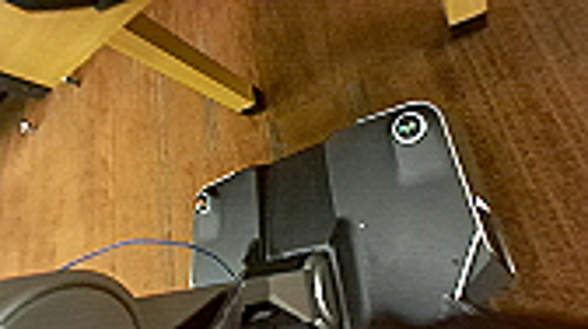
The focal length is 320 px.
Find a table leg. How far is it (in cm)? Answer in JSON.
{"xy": [145, 40], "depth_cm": 74.4}
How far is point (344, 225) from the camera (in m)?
0.57
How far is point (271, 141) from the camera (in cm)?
108.5
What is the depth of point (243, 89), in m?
1.02
